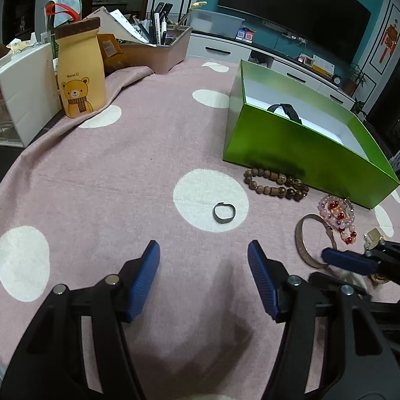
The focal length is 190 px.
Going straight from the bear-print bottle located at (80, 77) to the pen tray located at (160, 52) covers 19 cm.
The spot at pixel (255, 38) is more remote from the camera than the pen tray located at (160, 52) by 111 cm.
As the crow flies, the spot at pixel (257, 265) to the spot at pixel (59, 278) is 14 cm.
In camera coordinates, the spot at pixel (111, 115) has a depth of 22 cm.
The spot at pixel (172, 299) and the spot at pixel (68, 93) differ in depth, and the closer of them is the spot at pixel (172, 299).
